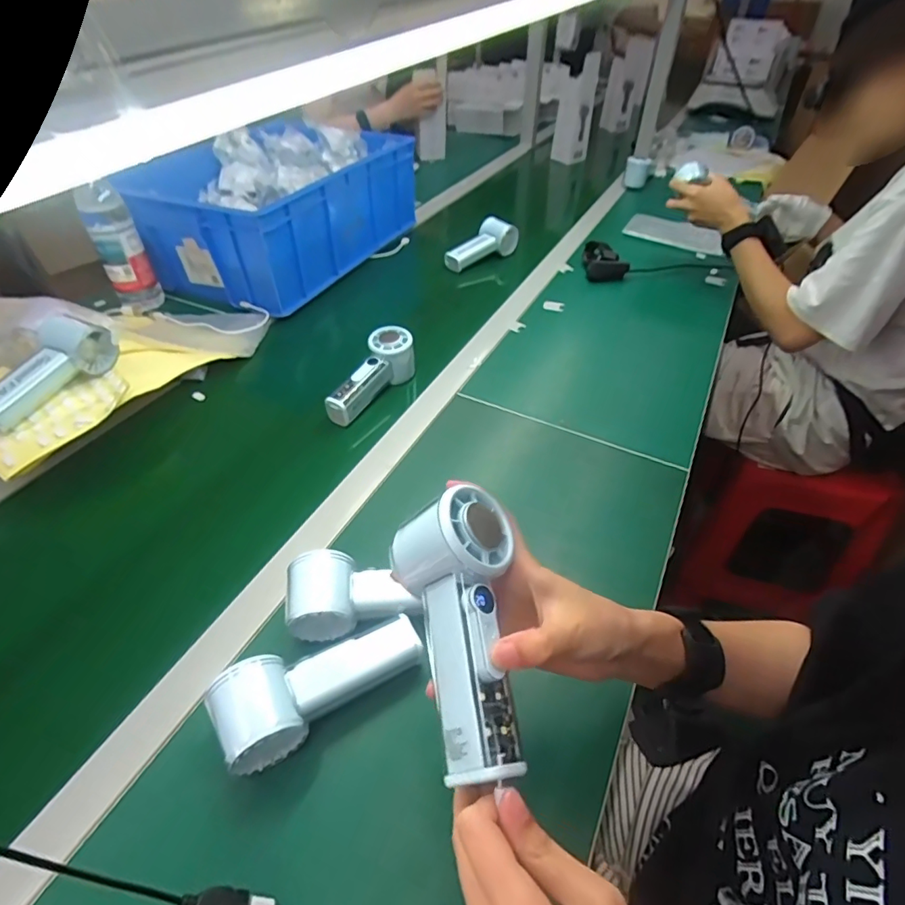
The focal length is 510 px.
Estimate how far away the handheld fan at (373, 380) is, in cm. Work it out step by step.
Edge pixels: (408, 330), (340, 426)
Actual span ≈ 15.2 cm
Span in the image = sqrt((408 - 340)^2 + (426 - 330)^2) = 118 px
Depth = focal length * actual span / span in the image = 510 * 15.2 / 118 = 65.7 cm
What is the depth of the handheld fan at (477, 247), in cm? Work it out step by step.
Edge pixels: (454, 272), (511, 224)
Actual span ≈ 14.1 cm
Span in the image = sqrt((511 - 454)^2 + (272 - 224)^2) = 75 px
Depth = focal length * actual span / span in the image = 510 * 14.1 / 75 = 95.9 cm
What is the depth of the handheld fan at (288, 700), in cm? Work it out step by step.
Edge pixels: (216, 733), (417, 633)
Actual span ≈ 16.5 cm
Span in the image = sqrt((417 - 216)^2 + (733 - 633)^2) = 225 px
Depth = focal length * actual span / span in the image = 510 * 16.5 / 225 = 37.4 cm
